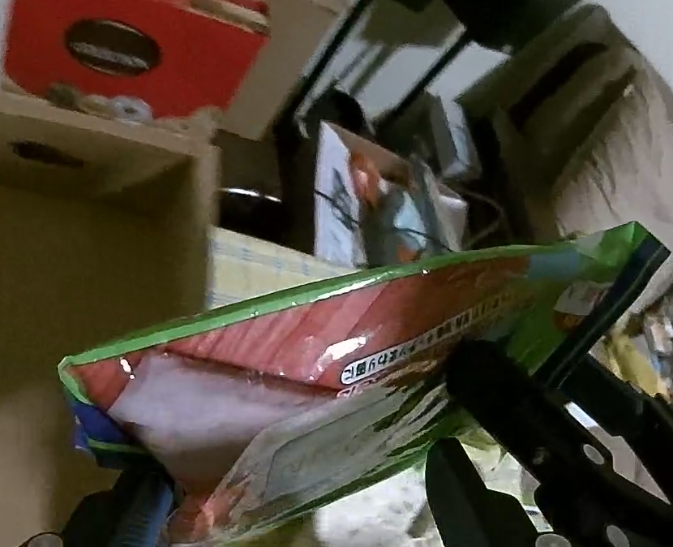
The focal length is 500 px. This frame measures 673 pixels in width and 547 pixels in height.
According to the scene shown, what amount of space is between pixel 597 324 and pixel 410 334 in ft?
0.29

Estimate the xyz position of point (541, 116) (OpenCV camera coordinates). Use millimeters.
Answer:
(462, -358, 1025)

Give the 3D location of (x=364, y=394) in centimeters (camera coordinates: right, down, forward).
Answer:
(0.7, 2.8, 11.6)

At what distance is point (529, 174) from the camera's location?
95.8cm

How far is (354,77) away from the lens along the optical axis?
111.4 centimetres

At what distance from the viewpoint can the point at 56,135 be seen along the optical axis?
287mm

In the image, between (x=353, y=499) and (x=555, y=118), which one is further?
(x=555, y=118)

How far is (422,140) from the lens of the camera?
44.30 inches

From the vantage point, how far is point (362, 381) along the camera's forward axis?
0.11m

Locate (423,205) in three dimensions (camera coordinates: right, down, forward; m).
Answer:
(0.149, -0.116, 0.842)

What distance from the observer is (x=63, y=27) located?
0.45 metres

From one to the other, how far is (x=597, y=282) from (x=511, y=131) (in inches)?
39.25

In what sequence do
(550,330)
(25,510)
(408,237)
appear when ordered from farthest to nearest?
(408,237) → (25,510) → (550,330)

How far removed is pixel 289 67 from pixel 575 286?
0.60 metres

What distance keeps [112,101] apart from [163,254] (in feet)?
1.06

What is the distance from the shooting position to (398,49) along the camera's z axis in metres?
1.05

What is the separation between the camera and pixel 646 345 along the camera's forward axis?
1080mm

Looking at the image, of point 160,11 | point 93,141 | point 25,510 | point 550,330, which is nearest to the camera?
point 550,330

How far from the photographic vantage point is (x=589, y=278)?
0.477ft

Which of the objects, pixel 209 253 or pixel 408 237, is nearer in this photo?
pixel 209 253

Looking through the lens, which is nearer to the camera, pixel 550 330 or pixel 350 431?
pixel 350 431

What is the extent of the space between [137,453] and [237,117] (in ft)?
2.28

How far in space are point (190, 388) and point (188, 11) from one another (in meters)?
0.50
